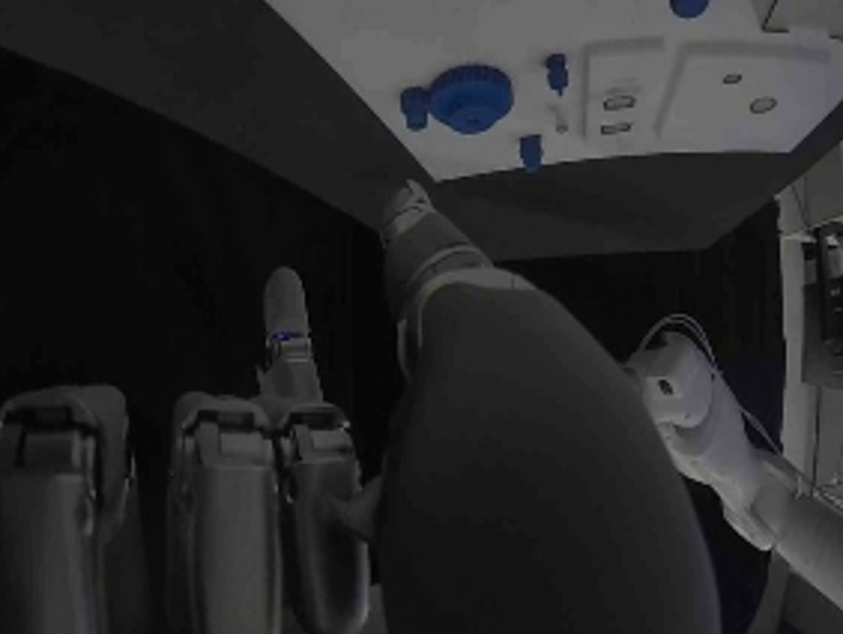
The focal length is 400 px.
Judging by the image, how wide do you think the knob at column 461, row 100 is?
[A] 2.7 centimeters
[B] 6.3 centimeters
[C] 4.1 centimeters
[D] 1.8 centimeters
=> [C] 4.1 centimeters
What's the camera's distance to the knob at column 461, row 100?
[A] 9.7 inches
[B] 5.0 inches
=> [A] 9.7 inches
